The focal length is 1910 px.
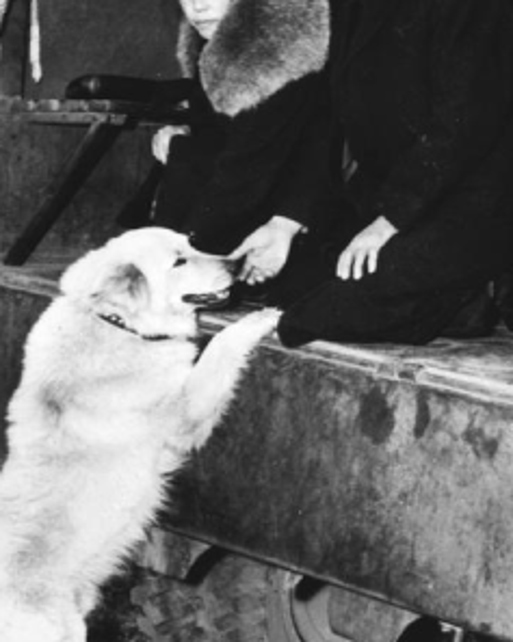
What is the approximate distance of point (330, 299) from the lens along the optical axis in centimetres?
487

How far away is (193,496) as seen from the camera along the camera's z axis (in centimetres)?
505

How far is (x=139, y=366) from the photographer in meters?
4.83

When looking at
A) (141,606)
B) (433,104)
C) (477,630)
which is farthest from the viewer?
(141,606)

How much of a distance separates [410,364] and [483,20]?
105 cm

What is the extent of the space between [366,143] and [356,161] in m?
0.19

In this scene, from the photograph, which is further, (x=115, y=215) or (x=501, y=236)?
(x=115, y=215)

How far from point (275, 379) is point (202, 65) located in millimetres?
1156

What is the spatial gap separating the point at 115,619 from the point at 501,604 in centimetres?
305

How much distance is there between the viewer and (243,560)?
590 cm

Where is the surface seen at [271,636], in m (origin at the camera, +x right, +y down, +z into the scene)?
(0.05, 0.99, 5.92)

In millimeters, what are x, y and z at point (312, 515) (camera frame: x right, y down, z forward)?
(138, 478, 4667)

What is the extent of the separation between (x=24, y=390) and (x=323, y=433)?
78 cm

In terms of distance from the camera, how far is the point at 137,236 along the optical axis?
494 cm

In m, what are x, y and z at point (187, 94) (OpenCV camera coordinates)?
(-0.22, -0.73, 6.17)

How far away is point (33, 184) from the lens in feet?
19.9

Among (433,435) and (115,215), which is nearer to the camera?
(433,435)

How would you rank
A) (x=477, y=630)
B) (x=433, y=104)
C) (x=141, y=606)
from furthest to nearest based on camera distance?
(x=141, y=606) → (x=433, y=104) → (x=477, y=630)

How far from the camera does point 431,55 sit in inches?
198

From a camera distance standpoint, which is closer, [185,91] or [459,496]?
[459,496]

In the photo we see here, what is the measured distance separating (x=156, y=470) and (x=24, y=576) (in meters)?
0.48

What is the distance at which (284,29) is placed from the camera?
5389 millimetres

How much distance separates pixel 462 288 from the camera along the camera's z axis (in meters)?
5.02
